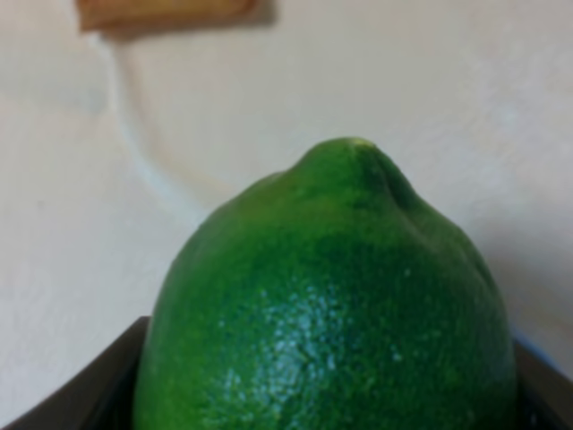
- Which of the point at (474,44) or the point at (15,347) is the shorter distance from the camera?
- The point at (474,44)
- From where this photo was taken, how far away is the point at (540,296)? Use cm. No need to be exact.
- 31 centimeters
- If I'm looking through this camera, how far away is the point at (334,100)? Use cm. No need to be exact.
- 28 centimeters
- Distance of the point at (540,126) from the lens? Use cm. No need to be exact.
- 29 centimeters
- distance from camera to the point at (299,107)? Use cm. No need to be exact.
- 28 centimeters
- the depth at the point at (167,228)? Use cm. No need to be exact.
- 30 centimeters
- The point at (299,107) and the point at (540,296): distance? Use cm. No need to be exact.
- 17 centimeters
